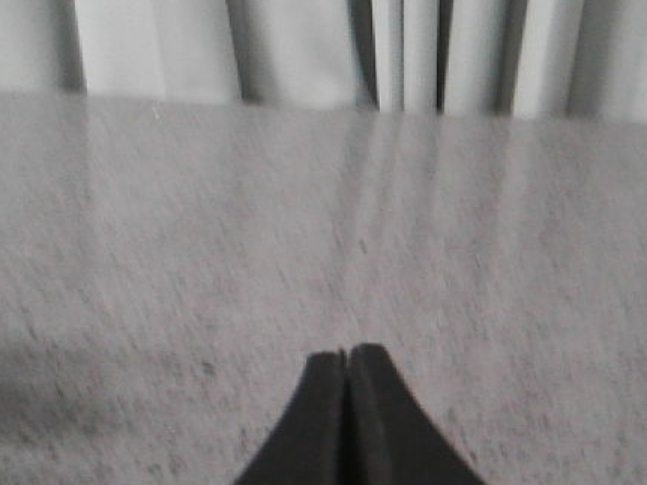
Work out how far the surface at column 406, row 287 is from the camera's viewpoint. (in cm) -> 33.5 cm
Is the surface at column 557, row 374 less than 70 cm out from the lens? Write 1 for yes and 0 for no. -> 1
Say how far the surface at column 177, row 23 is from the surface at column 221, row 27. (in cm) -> 3.5 cm
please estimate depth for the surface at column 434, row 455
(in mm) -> 82 mm
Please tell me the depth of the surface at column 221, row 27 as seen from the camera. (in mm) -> 603 mm
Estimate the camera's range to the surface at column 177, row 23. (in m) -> 0.591 m
